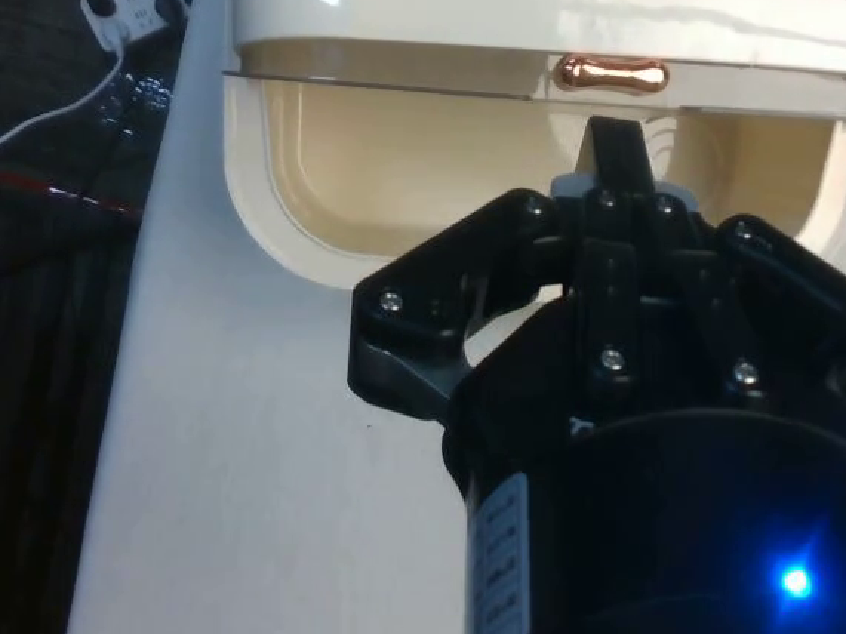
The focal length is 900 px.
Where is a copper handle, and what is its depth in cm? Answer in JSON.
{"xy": [640, 76], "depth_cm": 35.4}
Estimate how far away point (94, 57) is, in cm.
136.3
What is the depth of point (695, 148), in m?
0.627
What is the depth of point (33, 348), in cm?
132.1
